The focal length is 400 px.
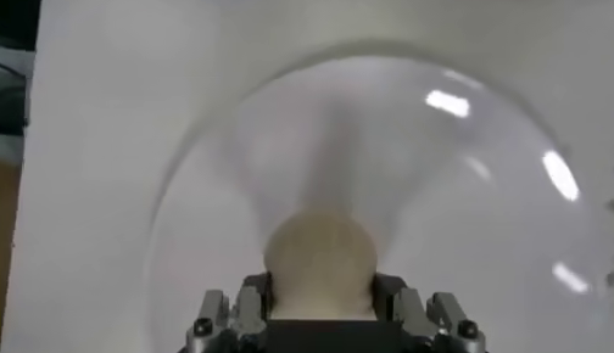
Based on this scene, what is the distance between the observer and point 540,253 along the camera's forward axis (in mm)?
289

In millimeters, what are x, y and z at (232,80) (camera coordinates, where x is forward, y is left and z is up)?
(289, 54, 69)

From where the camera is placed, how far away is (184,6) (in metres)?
0.291

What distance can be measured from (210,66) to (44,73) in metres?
0.118

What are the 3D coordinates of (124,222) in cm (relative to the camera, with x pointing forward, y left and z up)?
(27.9, 12.9, -3.2)

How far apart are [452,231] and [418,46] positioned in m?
0.138

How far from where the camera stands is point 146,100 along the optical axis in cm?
28.5

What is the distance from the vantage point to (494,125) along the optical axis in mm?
278

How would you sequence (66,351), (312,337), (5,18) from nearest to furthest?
(312,337), (66,351), (5,18)

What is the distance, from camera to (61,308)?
27.4cm

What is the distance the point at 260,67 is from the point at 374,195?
0.407ft

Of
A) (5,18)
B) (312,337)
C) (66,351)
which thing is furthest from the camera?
(5,18)

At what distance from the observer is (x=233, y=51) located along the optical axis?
0.953 ft

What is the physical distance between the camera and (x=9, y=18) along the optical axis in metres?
0.706

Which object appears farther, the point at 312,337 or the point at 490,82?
the point at 490,82

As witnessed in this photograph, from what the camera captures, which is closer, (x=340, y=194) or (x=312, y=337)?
(x=312, y=337)

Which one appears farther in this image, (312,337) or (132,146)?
(132,146)

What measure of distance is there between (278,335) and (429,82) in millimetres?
200

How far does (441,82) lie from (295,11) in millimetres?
117

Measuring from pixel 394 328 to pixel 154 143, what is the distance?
209 mm

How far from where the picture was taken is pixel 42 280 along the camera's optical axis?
27.4 centimetres

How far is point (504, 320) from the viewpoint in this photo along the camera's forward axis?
29.0 centimetres

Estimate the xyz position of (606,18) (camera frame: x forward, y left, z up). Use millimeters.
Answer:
(306, -227, 120)
